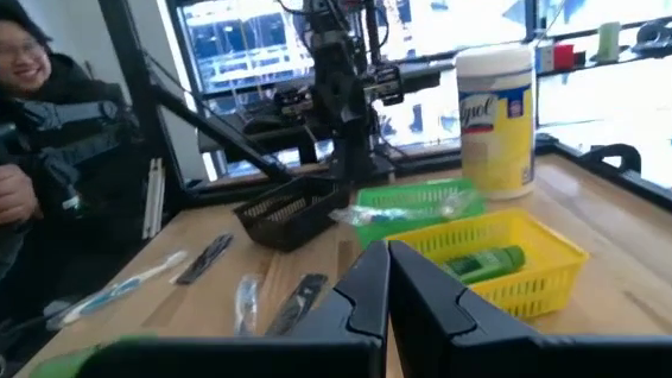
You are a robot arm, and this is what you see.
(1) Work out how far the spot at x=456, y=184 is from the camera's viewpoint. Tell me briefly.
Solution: Looking through the camera, the spot at x=456, y=184 is about 51.1 cm away.
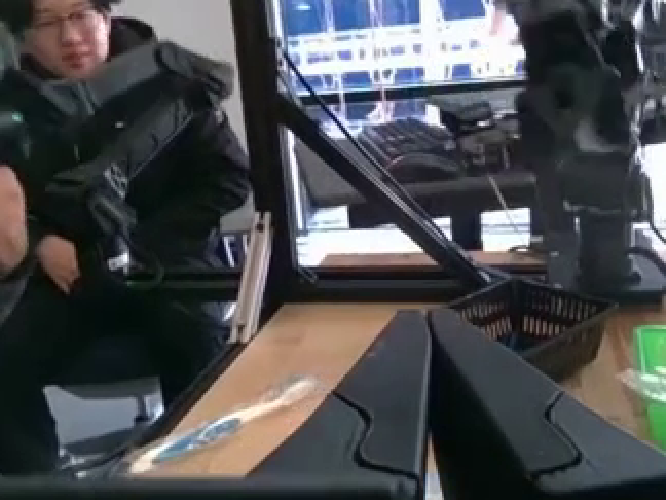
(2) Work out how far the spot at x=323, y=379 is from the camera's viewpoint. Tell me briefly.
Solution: Looking through the camera, the spot at x=323, y=379 is about 58.5 cm away.
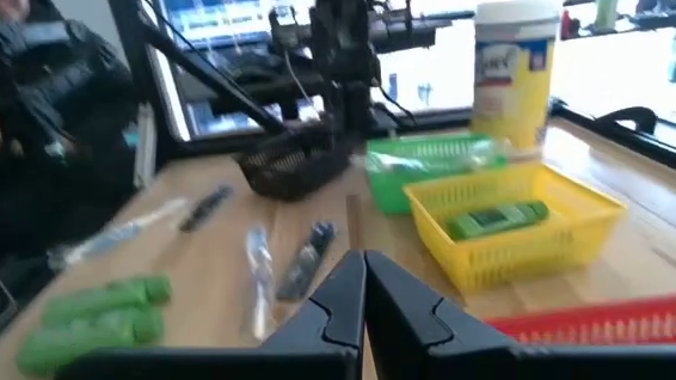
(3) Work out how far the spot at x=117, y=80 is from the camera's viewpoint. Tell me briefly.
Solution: Looking through the camera, the spot at x=117, y=80 is about 92.7 cm away.
